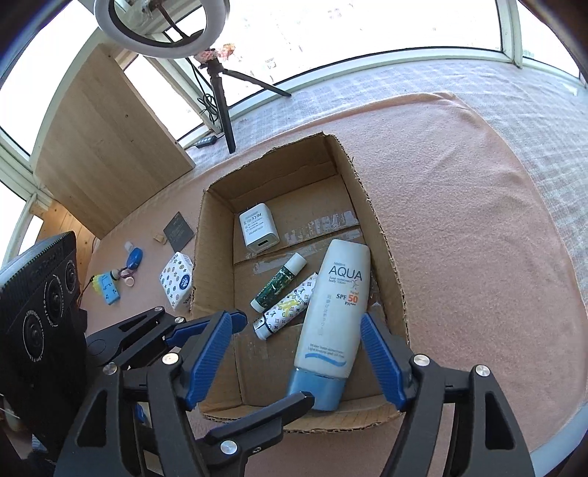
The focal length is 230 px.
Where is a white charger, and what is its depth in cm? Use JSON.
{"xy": [260, 234], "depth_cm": 23.8}
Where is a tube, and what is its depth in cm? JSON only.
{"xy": [329, 337], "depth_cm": 16.1}
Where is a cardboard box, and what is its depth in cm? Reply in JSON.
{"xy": [309, 184], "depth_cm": 27.1}
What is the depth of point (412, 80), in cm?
30.1
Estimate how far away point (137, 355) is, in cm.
10.3
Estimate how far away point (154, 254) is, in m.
0.378
